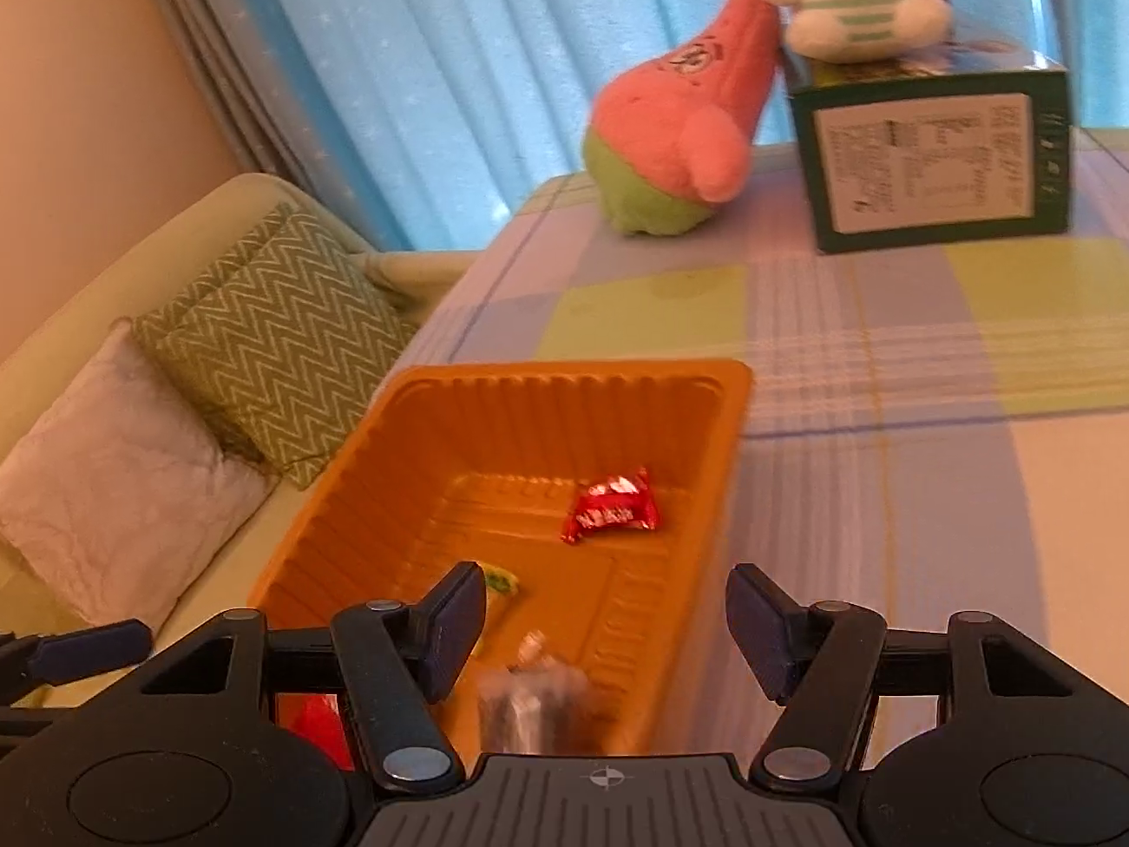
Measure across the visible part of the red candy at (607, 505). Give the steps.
Actual size: about 4.4 cm
Endpoints: (570, 512), (653, 498)
Size in the image = sqrt((653 - 570)^2 + (512 - 498)^2) = 84 px
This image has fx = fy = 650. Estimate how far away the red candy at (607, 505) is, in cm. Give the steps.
Depth = focal length * actual size / size in the image = 650 * 4.4 / 84 = 34.0 cm
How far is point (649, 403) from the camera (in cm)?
31.5
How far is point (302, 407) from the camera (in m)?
1.021
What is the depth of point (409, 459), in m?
0.368
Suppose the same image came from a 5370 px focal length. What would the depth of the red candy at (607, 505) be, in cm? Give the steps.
Depth = focal length * actual size / size in the image = 5370 * 4.4 / 84 = 281.3 cm
